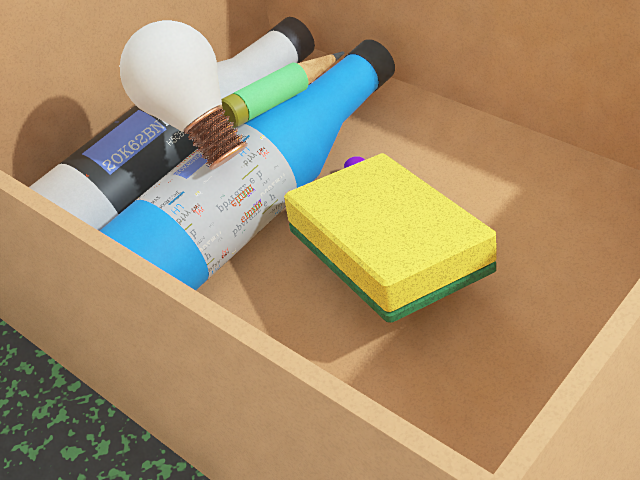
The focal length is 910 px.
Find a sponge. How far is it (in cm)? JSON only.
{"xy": [391, 236], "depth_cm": 45.8}
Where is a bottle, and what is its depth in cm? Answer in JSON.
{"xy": [252, 181], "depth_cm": 51.0}
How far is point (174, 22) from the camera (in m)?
0.483
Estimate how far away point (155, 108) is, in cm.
48.2
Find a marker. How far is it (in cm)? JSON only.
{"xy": [274, 89], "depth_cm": 52.0}
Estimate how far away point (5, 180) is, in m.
0.355
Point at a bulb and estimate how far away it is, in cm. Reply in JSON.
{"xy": [180, 86], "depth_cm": 47.3}
